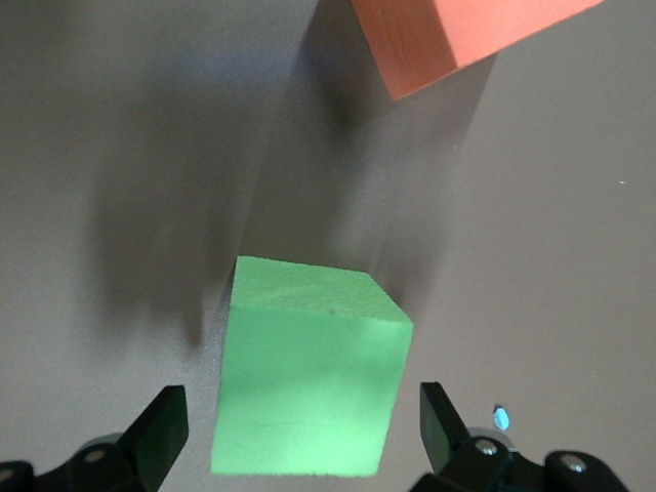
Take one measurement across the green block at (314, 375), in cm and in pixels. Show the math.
Real size: about 5.8 cm
Edges: (223, 363), (397, 387)
Apparent size = sqrt((397 - 223)^2 + (387 - 363)^2) = 176 px
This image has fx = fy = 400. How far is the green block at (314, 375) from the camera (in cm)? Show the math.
Depth = focal length * real size / apparent size = 400 * 5.8 / 176 = 13.2 cm
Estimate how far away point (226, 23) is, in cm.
15.9
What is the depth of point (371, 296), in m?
0.152
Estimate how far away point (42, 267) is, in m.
0.161
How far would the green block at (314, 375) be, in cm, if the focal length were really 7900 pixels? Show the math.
Depth = focal length * real size / apparent size = 7900 * 5.8 / 176 = 260.3 cm
